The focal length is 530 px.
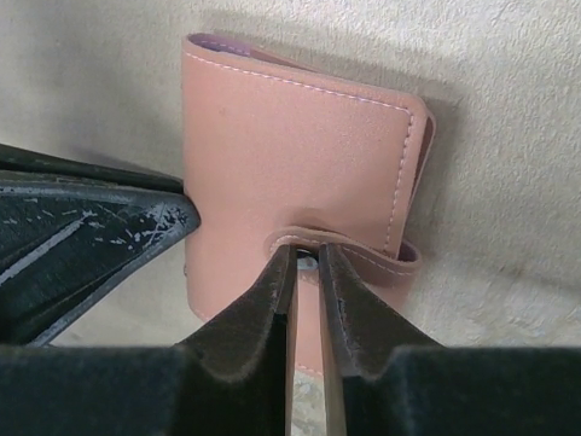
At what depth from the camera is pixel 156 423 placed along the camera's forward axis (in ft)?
0.113

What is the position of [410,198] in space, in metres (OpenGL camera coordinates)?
(0.032, 0.005, -0.137)

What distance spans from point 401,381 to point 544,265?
0.115 metres

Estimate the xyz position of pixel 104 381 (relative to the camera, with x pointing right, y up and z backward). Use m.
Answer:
(-0.012, -0.010, -0.034)

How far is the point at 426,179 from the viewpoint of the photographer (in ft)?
0.469

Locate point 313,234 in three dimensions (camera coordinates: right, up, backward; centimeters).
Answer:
(0.7, -0.5, -15.3)

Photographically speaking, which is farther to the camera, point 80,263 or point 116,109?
point 116,109

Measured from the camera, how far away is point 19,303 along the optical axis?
16.2 centimetres

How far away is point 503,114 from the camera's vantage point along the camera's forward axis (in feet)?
0.407

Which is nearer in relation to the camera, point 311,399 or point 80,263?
point 80,263

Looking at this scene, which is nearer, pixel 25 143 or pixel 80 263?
pixel 80 263

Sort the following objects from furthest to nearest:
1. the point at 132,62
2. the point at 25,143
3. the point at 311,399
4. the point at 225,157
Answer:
the point at 25,143
the point at 311,399
the point at 132,62
the point at 225,157

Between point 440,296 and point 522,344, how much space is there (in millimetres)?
27

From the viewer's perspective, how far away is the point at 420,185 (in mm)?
145

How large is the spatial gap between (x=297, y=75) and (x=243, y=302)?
0.065 meters

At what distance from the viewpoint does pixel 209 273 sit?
0.189 meters

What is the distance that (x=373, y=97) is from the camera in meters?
0.128

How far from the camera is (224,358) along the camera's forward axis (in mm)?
74

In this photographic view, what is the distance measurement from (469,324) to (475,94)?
7.1 centimetres

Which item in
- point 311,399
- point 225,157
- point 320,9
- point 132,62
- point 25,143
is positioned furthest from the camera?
point 25,143

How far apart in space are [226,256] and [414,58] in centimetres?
9.0

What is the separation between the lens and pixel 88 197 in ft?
0.521

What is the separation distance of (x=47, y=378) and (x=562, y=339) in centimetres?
14.4
